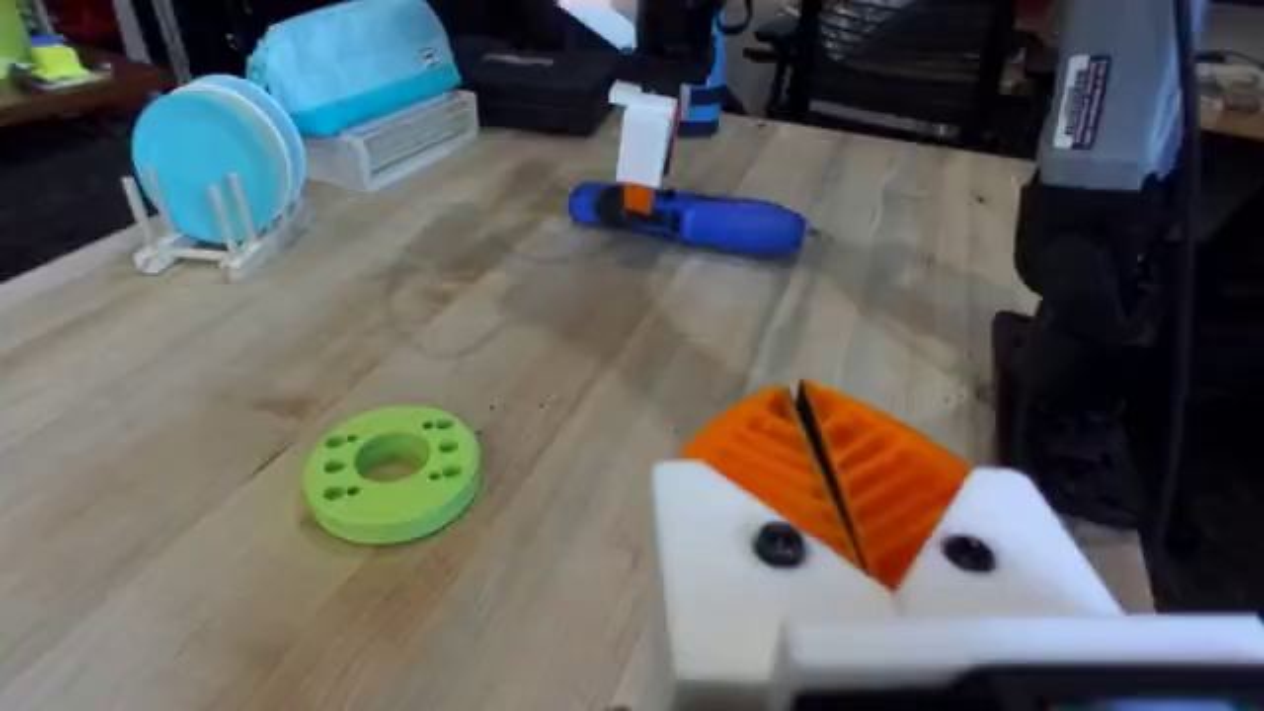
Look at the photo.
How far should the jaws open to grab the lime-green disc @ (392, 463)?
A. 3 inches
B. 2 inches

A

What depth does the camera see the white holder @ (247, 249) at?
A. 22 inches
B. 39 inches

A

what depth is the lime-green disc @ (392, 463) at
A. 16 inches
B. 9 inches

A

